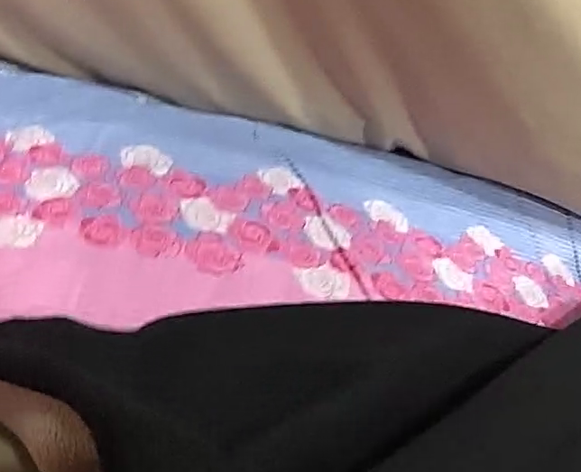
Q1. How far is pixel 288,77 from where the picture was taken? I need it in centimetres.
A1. 45.9cm

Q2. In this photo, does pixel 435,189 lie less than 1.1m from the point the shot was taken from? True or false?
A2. True

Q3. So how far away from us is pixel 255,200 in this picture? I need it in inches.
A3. 16.0in

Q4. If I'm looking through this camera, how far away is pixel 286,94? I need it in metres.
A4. 0.471m

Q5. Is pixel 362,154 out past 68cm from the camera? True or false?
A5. False

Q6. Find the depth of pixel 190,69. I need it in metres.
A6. 0.453m

